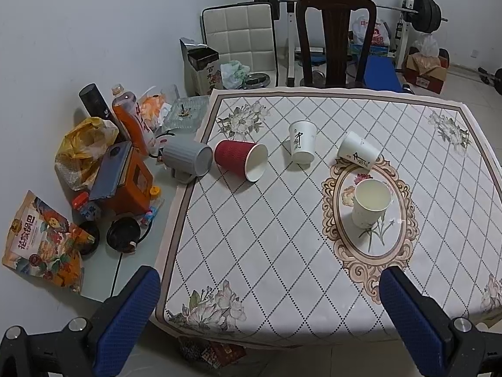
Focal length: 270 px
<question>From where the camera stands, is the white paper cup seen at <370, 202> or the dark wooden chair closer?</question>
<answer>Should be the white paper cup.</answer>
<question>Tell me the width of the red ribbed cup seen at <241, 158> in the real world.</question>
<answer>The red ribbed cup seen at <241, 158>: about 0.076 meters.</answer>
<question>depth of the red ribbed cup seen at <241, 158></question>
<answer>I'd say 0.562 meters.</answer>
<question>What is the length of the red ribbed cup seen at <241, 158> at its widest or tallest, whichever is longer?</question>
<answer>Estimated 0.126 meters.</answer>
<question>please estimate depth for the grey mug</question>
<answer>0.583 meters from the camera.</answer>
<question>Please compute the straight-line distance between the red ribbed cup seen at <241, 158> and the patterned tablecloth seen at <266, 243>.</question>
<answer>0.183 meters</answer>
